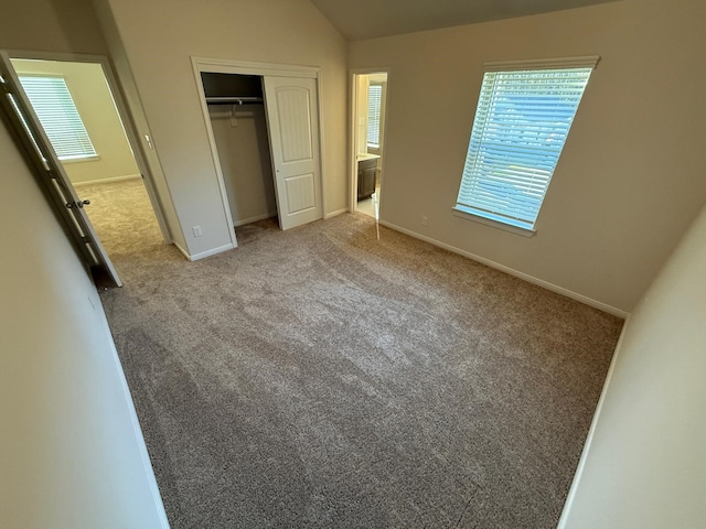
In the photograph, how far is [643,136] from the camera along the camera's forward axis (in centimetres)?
206

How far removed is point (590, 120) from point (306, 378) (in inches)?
118

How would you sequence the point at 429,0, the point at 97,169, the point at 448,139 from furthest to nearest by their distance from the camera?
the point at 97,169
the point at 448,139
the point at 429,0

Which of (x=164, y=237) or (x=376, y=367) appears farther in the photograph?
(x=164, y=237)

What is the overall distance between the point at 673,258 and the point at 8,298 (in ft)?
11.7

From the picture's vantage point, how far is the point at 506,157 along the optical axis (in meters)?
2.77

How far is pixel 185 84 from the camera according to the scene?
8.88 feet

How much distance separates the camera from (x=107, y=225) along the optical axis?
13.9 feet

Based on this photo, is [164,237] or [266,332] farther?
[164,237]

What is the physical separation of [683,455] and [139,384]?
263 centimetres

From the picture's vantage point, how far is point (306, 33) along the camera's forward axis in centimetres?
325

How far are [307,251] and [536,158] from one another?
2.64 metres

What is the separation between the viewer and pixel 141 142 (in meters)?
3.12

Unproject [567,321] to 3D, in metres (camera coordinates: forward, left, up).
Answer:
(2.50, -1.93, -0.51)

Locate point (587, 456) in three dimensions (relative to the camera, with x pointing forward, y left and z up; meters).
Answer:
(1.48, -1.25, -1.03)

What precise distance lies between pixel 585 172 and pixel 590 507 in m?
2.40

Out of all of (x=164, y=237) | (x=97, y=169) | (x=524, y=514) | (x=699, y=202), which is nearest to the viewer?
(x=524, y=514)

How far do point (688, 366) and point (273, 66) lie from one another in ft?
13.0

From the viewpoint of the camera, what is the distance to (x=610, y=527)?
36.1 inches

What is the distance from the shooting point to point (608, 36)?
2002mm

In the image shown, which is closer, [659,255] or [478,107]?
[659,255]

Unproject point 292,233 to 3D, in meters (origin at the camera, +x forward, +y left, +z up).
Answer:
(4.06, 0.88, 0.46)

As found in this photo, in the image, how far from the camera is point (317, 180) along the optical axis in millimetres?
4223
